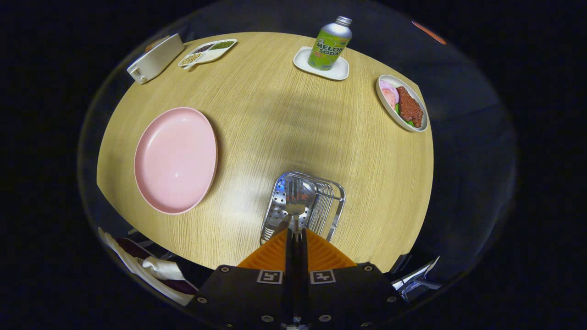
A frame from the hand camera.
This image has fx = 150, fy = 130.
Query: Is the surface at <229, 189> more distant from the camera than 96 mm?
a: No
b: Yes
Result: b
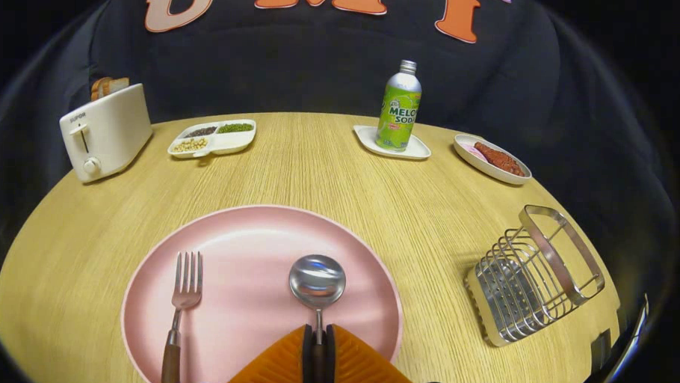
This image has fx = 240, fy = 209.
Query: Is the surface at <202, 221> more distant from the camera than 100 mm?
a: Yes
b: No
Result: a
